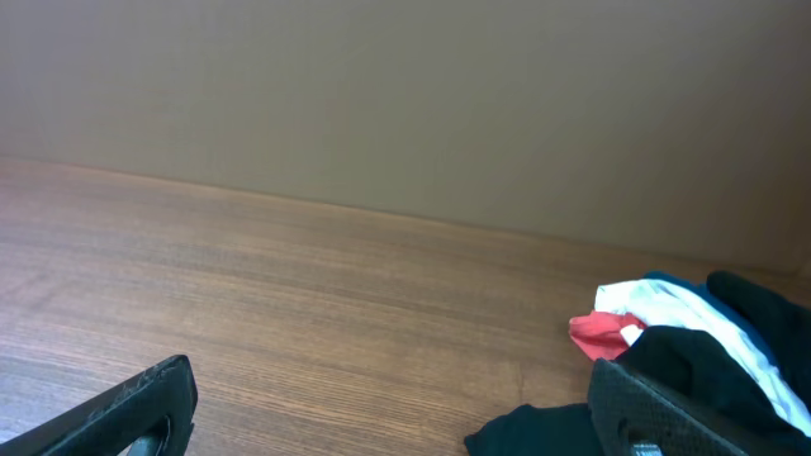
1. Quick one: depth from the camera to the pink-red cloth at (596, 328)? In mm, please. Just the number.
395
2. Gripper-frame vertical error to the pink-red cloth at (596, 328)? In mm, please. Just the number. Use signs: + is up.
-182
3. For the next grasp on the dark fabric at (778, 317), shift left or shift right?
right
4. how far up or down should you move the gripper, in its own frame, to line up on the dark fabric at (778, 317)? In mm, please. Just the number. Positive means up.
-124
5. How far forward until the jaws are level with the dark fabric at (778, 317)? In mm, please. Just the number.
189
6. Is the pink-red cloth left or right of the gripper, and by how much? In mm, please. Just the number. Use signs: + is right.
186
